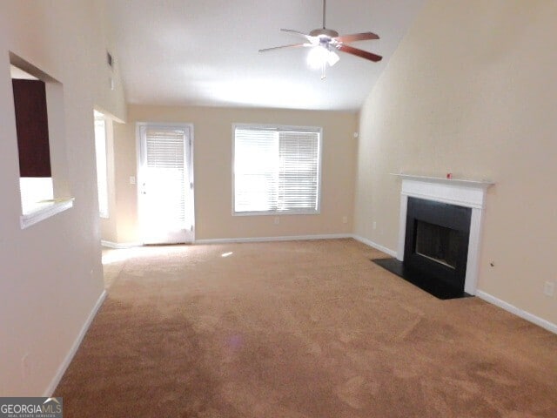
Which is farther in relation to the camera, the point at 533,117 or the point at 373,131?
the point at 373,131

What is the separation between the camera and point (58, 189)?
2.75 meters

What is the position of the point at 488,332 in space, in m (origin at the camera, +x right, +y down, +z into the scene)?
(1.88, 1.10, 3.23)

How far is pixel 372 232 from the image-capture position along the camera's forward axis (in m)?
6.38

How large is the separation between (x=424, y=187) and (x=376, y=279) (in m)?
1.39

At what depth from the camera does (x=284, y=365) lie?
266 cm

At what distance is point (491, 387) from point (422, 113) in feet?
11.6

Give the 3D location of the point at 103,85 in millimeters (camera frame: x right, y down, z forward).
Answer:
(-1964, -1379, 4051)

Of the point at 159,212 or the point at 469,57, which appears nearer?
the point at 469,57

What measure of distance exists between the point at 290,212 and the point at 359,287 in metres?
2.77

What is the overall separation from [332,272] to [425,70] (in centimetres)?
295

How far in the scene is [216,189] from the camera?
6387 millimetres

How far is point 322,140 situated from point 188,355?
16.0ft

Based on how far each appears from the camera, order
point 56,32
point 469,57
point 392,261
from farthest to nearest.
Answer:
point 392,261 → point 469,57 → point 56,32

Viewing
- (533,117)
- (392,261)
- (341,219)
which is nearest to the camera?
(533,117)

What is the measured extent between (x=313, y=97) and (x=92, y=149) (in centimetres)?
386

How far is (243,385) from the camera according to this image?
7.95 ft

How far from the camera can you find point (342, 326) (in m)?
3.29

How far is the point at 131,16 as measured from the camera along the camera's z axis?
13.9 ft

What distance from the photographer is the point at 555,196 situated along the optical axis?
10.5 ft

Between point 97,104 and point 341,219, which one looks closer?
point 97,104

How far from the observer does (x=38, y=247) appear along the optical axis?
2.15 metres

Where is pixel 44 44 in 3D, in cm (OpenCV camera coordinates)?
(-151, -106, 233)
